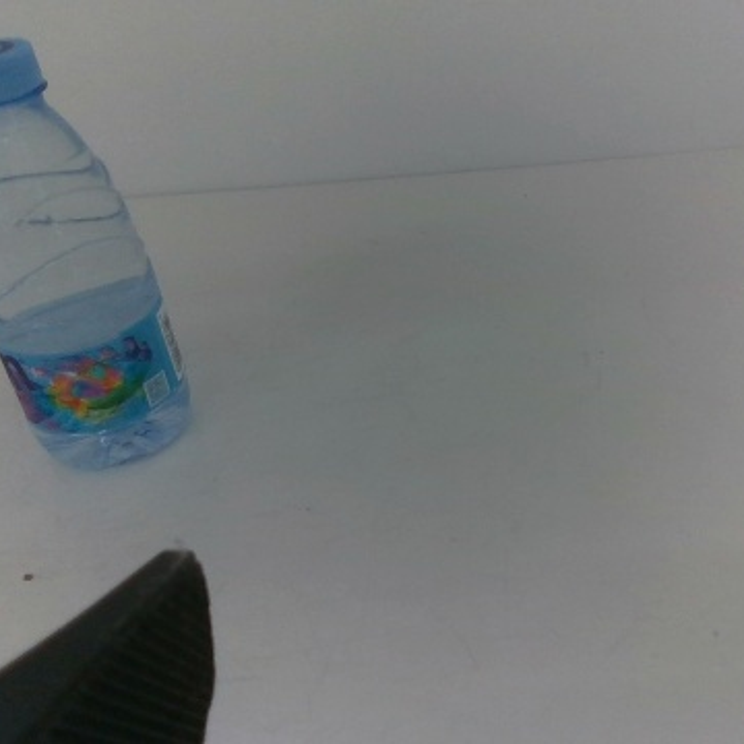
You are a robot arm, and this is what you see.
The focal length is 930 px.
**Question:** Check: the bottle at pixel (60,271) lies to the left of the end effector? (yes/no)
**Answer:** yes

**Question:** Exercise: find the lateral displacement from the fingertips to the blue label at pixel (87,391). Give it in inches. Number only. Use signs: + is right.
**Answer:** -5.6

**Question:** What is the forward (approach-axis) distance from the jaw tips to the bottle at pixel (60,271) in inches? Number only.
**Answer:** 8.9

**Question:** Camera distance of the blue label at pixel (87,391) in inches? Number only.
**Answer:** 14.1

